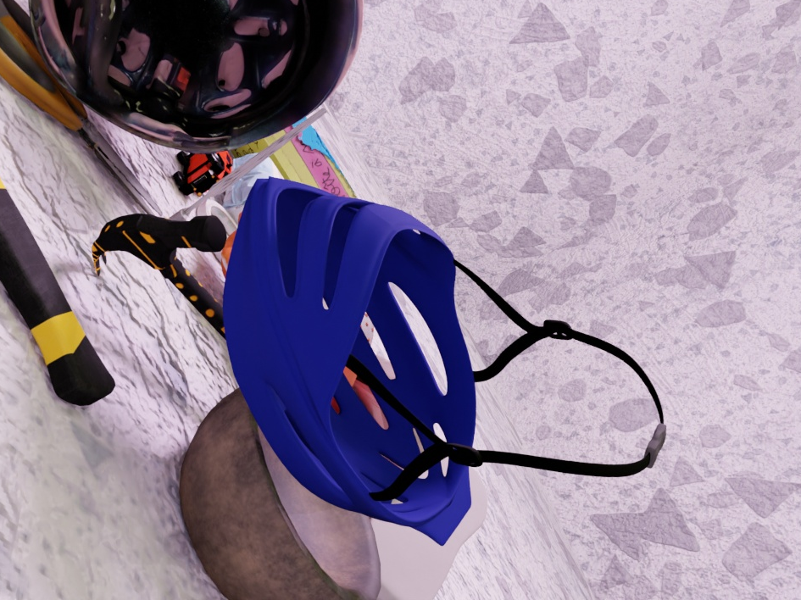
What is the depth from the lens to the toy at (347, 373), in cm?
73.6
